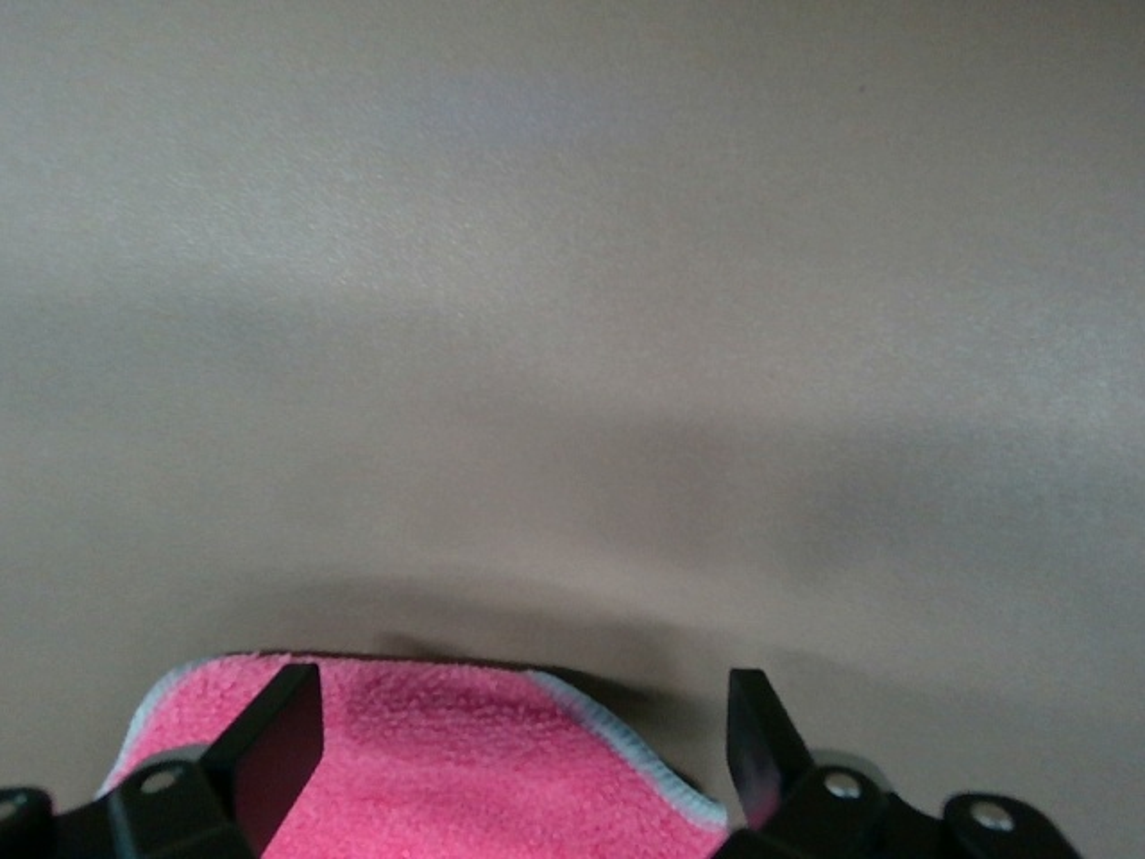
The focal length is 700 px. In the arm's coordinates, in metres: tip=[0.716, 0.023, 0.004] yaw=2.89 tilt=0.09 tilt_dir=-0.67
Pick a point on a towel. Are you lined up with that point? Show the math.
Towel: at (458, 761)
Spot straight below the gripper: (531, 684)
Offset right in the picture ≈ -0.018 m
Offset up in the picture ≈ -0.018 m
Picture right, in the arm's axes = (cos(yaw), sin(yaw)) = (cos(2.89), sin(2.89)) = (-0.969, 0.249)
Picture up, in the arm's axes = (-sin(yaw), cos(yaw)) = (-0.249, -0.969)
Move = offset right × picture right + offset up × picture up = -0.018 × (-0.969, 0.249) + (-0.018) × (-0.249, -0.969) = (0.022, 0.013) m
Goal = tip + move = (0.716, 0.023) + (0.022, 0.013) = (0.738, 0.036) m
Distance to move = √(0.022² + 0.013²) = 0.026 m
Lined up (within 0.02 m)? 0.026 ≥ 0.02, so no
